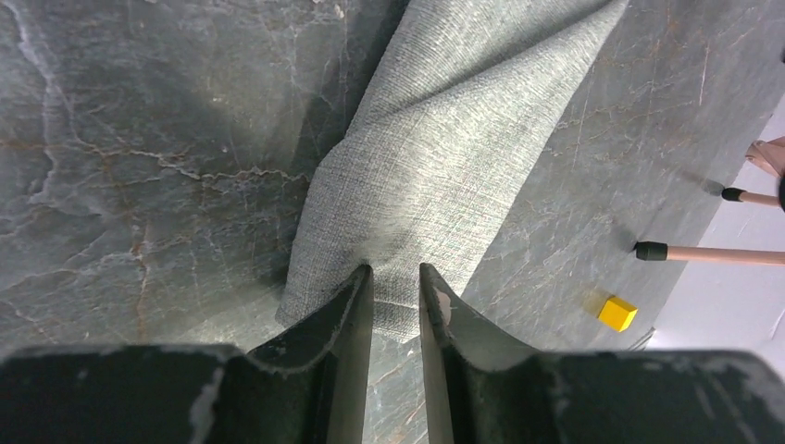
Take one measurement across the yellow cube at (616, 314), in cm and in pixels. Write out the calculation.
True size ≈ 3.2 cm
Edge pixels: (610, 327), (624, 301)
Size in pixels = √((624 - 610)² + (327 - 301)²) = 30 px
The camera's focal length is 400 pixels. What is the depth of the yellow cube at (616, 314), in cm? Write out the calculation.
Distance from the camera = focal length × true size / size in pixels = 400 × 3.2 / 30 = 42.7 cm
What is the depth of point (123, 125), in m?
0.09
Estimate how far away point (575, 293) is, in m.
0.35
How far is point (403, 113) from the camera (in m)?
0.12
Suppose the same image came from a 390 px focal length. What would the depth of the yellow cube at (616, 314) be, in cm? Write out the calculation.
Distance from the camera = focal length × true size / size in pixels = 390 × 3.2 / 30 = 41.6 cm
